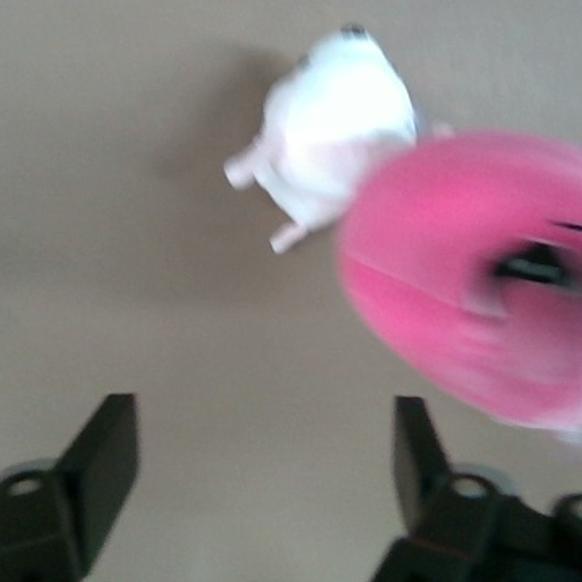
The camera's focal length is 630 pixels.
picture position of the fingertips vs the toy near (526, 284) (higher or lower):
Lower
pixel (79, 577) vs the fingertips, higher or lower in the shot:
Lower
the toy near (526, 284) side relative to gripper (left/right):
Right
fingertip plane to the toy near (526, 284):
163 millimeters
